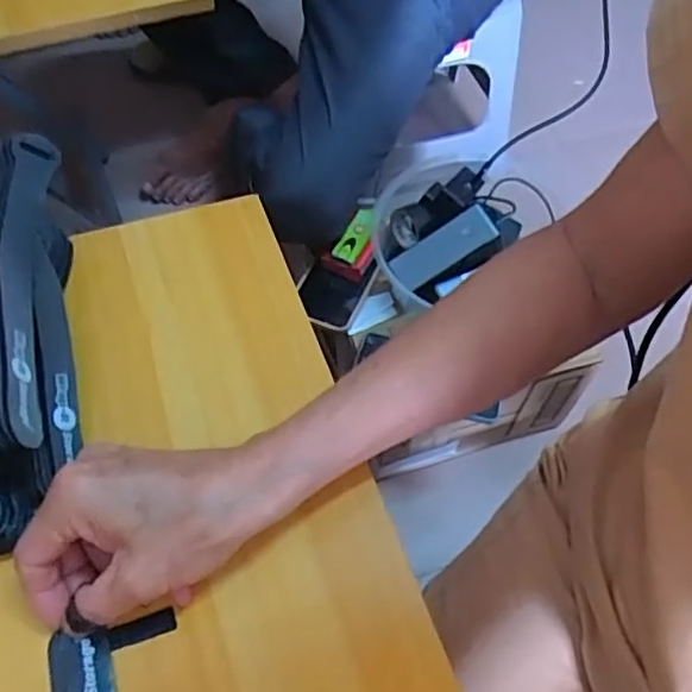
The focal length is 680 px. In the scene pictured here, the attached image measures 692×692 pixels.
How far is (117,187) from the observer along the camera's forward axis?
1.244 meters

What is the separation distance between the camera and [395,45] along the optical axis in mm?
834

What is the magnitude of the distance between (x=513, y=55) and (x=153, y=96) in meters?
0.591

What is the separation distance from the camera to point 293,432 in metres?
0.304

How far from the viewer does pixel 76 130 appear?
1135 mm

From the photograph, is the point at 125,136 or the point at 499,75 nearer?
the point at 499,75

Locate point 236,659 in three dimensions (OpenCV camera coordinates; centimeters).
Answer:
(-5.1, 14.5, 31.7)

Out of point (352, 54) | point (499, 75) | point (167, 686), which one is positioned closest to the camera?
point (167, 686)

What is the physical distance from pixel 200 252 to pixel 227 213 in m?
0.038

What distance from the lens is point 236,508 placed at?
285 millimetres

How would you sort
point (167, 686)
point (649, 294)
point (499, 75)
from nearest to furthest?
1. point (167, 686)
2. point (649, 294)
3. point (499, 75)

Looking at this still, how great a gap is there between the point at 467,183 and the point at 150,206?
0.568 meters

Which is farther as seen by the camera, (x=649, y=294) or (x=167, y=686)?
(x=649, y=294)

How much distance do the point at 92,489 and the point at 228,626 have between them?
9.7cm

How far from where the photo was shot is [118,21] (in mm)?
571

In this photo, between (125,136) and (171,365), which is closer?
(171,365)

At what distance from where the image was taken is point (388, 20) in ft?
2.709

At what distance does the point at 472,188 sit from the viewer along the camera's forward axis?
0.806 m

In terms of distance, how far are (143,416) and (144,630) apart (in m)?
0.116

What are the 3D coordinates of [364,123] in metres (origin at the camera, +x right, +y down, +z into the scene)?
(0.021, -0.259, 0.797)

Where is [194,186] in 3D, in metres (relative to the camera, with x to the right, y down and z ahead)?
(-0.253, -0.267, 1.142)

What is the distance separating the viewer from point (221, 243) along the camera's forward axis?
0.445 meters

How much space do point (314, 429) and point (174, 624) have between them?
115mm
